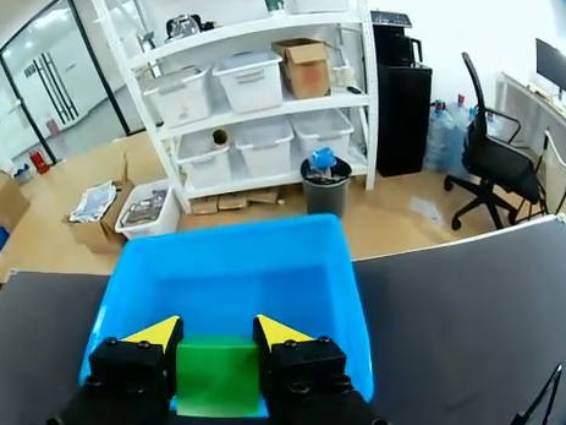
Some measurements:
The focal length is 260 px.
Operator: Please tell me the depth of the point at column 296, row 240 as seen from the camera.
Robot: About 25.2 cm
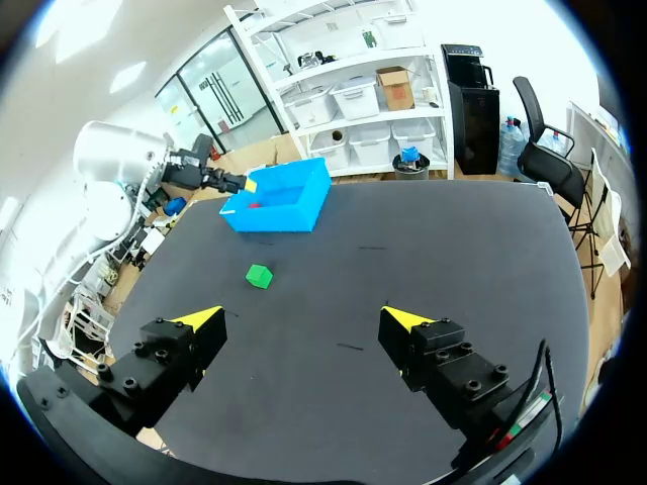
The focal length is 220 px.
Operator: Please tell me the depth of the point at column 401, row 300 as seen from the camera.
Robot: About 26.2 cm
